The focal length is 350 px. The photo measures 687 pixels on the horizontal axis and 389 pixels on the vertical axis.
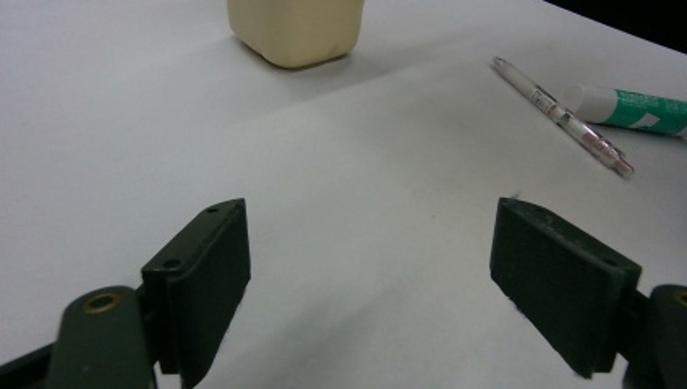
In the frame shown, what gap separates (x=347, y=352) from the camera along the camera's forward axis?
0.128 metres

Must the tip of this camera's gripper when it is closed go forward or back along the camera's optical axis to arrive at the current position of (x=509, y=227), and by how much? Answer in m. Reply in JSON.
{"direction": "back", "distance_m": 0.024}

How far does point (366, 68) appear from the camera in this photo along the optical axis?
0.283 m

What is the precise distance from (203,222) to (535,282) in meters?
0.079

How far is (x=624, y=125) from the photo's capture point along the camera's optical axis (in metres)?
0.262

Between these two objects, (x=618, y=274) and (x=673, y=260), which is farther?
(x=673, y=260)

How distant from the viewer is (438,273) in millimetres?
158

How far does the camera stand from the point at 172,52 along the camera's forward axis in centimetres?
26.0

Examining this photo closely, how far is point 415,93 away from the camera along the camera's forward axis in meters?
0.266

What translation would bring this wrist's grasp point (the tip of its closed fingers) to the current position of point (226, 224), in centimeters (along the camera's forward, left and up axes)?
(-3.2, 3.7, 0.1)

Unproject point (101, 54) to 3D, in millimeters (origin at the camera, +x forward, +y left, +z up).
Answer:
(245, 170, 99)

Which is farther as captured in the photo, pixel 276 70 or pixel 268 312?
pixel 276 70

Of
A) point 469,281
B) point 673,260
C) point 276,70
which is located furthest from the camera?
point 276,70

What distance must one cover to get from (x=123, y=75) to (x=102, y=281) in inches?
6.18

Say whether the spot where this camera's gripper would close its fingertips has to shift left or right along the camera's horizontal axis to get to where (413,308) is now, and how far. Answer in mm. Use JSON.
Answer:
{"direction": "right", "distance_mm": 19}

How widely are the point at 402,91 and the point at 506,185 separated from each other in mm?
106

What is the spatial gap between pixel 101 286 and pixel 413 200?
14.4 cm

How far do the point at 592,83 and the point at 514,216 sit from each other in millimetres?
320

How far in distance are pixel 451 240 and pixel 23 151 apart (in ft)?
0.706

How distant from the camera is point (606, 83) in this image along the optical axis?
1.070 feet

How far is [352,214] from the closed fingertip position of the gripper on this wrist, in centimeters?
6.1

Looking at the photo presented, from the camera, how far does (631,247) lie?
18.5 centimetres

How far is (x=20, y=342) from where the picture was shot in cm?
11.5

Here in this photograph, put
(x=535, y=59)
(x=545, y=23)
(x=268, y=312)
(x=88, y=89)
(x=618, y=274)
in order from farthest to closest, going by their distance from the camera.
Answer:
1. (x=545, y=23)
2. (x=535, y=59)
3. (x=88, y=89)
4. (x=268, y=312)
5. (x=618, y=274)

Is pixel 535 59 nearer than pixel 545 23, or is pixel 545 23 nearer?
pixel 535 59

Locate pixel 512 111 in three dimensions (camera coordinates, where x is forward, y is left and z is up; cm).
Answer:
(26.8, -13.0, 6.4)

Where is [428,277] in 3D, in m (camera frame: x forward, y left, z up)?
(0.155, -0.038, -0.037)
